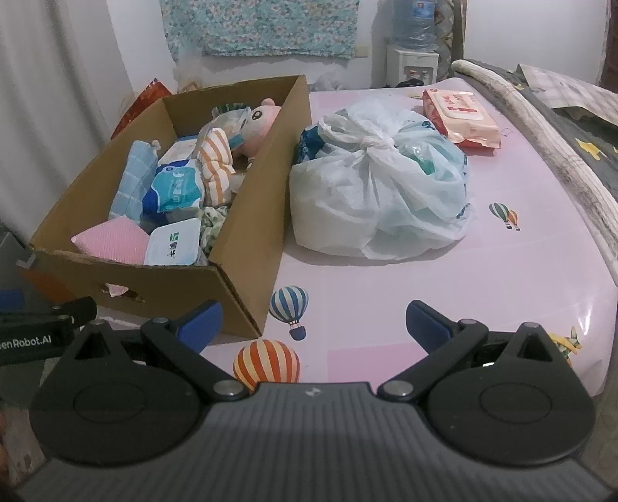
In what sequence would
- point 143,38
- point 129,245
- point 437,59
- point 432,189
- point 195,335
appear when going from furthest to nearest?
point 437,59 > point 143,38 > point 129,245 > point 432,189 > point 195,335

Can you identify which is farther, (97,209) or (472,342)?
(97,209)

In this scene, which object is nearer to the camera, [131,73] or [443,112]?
[443,112]

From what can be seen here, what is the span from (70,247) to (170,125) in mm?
300

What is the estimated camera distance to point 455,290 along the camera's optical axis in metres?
0.26

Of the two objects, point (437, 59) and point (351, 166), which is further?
point (437, 59)

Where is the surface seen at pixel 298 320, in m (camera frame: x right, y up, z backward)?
(-0.015, -0.067, -0.261)

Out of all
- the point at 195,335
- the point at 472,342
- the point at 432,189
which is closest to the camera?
the point at 472,342

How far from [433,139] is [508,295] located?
0.615 feet

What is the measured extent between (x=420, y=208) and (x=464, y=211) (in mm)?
54

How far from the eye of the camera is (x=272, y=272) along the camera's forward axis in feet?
0.93

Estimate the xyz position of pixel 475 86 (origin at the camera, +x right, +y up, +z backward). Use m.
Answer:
(0.433, 0.436, -0.598)

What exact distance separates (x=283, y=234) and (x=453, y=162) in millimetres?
201

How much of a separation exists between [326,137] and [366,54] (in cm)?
160.4

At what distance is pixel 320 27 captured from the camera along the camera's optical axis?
1342 millimetres

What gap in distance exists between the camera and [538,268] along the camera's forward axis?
0.25 metres

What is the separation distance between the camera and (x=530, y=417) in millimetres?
39

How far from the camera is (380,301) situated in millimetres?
263

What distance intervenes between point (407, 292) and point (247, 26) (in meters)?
1.83

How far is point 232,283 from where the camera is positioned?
201 mm

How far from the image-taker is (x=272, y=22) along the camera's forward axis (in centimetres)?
132.4

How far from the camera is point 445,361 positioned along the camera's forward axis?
0.07 meters

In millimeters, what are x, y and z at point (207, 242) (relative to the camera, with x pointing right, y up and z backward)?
(-111, 6, -283)
